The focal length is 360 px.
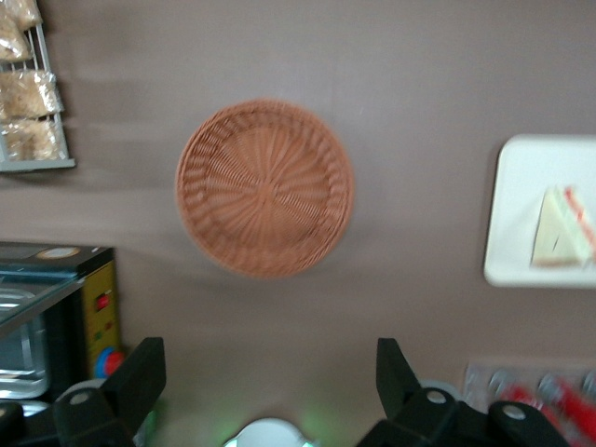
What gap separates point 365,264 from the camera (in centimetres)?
67.8

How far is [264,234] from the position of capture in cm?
65.1

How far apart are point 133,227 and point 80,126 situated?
7.72 inches

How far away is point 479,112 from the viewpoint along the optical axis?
61.6 centimetres

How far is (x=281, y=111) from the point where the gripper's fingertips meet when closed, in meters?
0.47

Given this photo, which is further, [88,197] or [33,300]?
[88,197]

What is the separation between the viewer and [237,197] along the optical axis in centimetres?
63.8

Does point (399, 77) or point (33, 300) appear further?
point (399, 77)

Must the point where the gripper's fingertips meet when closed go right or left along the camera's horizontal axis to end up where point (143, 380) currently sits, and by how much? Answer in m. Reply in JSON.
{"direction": "left", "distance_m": 0.044}

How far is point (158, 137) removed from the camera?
62.8cm

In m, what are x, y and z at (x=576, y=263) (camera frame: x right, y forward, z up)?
(0.517, 0.671, -0.065)

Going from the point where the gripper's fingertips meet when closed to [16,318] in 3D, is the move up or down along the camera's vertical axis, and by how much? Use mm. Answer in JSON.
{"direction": "down", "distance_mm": 58}

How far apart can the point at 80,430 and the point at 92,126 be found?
0.66 m

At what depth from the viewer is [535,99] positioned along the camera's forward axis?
611 millimetres

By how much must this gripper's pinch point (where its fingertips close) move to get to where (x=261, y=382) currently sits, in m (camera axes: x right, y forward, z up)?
(-0.068, 0.573, -0.262)

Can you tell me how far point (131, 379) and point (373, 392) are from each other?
0.71m

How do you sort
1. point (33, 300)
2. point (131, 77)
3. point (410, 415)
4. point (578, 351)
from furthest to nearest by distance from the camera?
1. point (578, 351)
2. point (131, 77)
3. point (33, 300)
4. point (410, 415)

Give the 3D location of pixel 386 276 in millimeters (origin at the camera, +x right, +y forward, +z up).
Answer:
(162, 683, -90)

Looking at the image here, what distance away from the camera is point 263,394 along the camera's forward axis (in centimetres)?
74.2

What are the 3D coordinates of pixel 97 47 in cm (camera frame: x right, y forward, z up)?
(-33.8, 59.7, 30.0)

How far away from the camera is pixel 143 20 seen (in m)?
0.59

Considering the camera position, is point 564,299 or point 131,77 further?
point 564,299

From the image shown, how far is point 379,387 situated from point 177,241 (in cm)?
58.9

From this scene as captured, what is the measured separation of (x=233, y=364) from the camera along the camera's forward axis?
28.63 inches

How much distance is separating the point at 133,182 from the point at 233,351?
0.38 m

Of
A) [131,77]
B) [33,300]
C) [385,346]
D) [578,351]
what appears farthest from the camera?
[578,351]

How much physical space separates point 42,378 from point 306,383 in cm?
46.9
